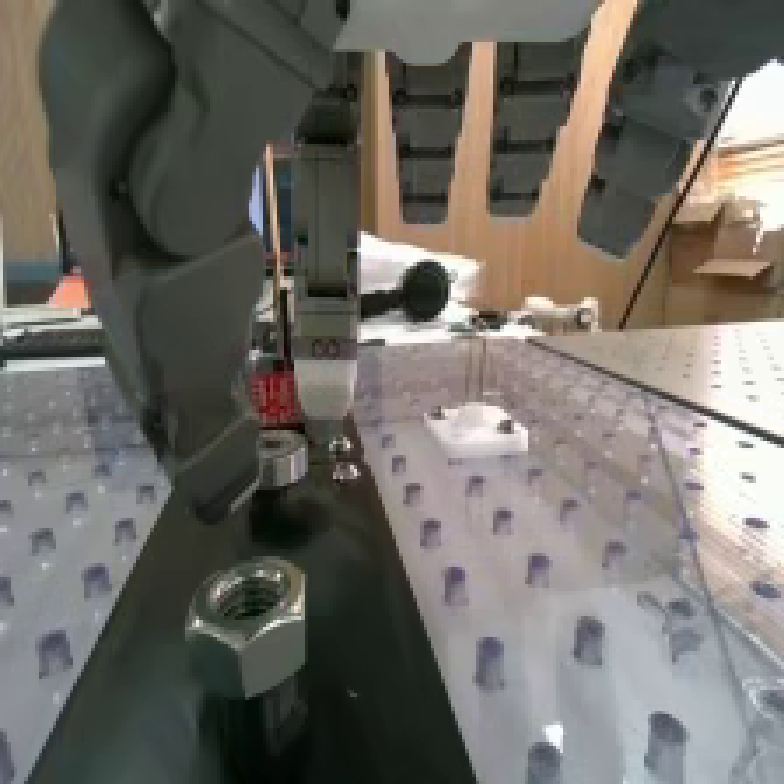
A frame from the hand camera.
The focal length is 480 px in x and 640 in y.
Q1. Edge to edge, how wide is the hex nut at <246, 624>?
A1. 18 mm

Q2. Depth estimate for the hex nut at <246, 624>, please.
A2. 74 mm

